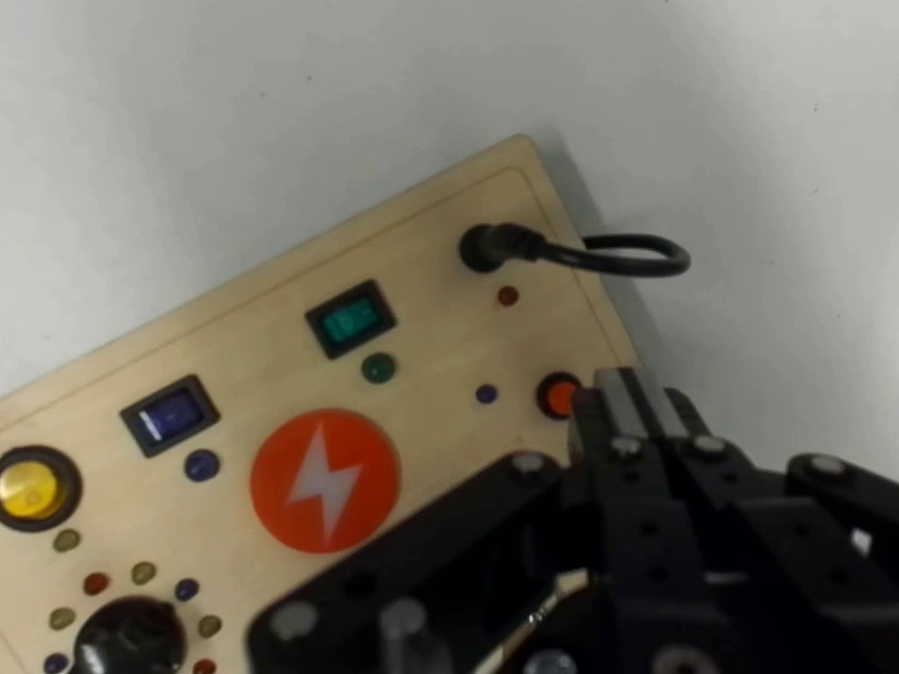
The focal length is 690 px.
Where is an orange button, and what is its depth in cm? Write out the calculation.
Pixel: (327, 464)
Opposite edges: (250, 481), (399, 481)
Span in pixels = 399 - 250 = 149 px
True span ≈ 4.0 cm
Distance = focal length × true span / span in pixels = 690 × 4.0 / 149 = 18.5 cm
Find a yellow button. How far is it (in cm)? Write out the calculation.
Pixel: (31, 494)
Opposite edges: (13, 463), (44, 519)
Span in pixels = √((44 - 13)² + (519 - 463)²) = 64 px
True span ≈ 1.6 cm
Distance = focal length × true span / span in pixels = 690 × 1.6 / 64 = 17.2 cm
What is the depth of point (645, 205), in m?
0.232
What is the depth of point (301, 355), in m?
0.187
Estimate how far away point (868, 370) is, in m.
0.249
